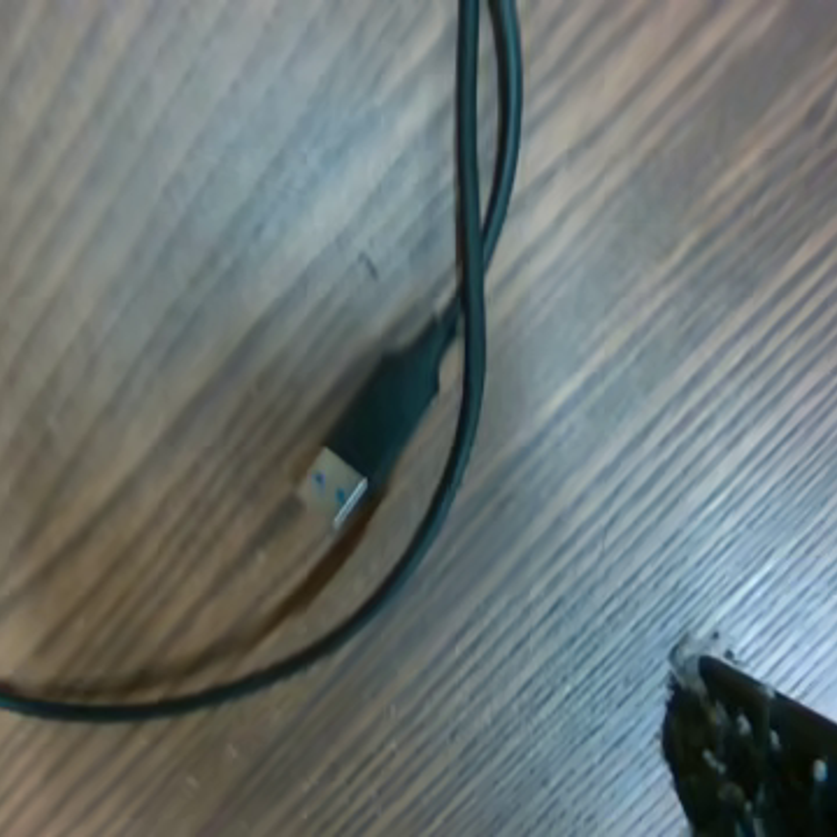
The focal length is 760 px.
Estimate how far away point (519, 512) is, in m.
0.169
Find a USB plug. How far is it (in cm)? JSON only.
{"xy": [377, 426], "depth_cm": 16.7}
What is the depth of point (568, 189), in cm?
15.9
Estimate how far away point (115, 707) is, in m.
0.180
